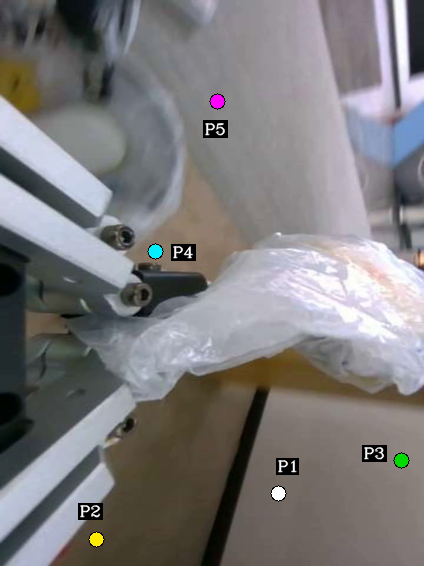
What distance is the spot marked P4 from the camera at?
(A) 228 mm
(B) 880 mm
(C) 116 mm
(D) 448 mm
B

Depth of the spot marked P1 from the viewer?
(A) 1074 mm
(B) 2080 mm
A

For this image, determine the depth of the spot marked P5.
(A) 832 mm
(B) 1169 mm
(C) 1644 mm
B

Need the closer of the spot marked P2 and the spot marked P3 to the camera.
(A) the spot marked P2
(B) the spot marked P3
A

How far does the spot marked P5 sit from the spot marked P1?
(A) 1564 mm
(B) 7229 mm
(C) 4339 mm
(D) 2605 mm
A

